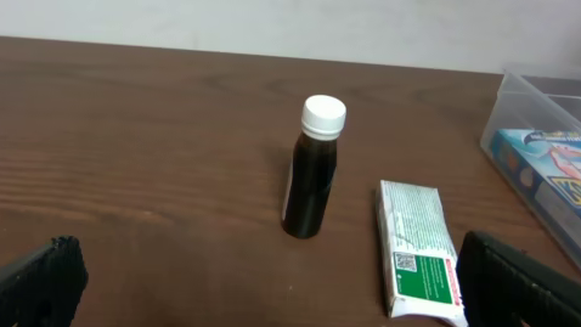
- the bottle grasp width: 3 cm.
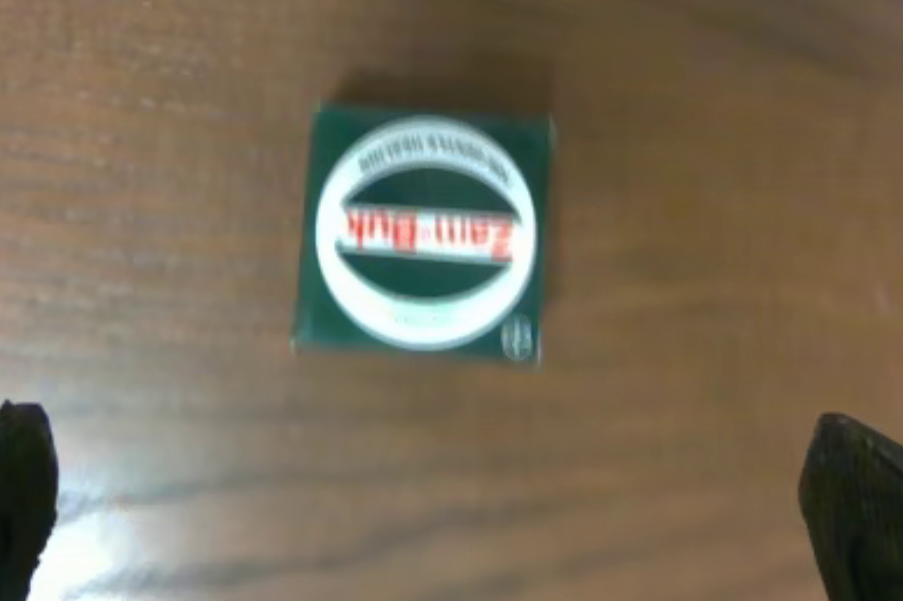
- the green Zam-Buk box grasp width: 6 cm.
